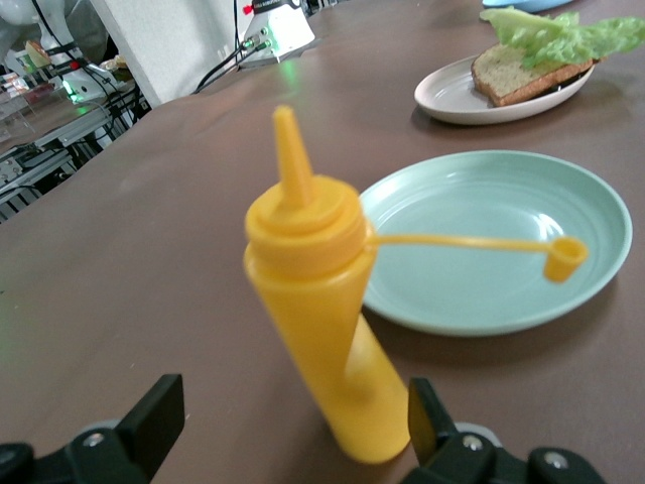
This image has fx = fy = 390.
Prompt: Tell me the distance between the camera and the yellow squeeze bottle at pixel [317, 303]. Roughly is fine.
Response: 111 mm

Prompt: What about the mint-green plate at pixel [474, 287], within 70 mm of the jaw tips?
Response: no

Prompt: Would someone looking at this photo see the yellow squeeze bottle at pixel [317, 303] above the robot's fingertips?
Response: yes

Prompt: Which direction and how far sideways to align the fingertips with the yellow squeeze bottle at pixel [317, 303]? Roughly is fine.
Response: right by 8 mm

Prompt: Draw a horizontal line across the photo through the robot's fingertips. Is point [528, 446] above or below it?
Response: below

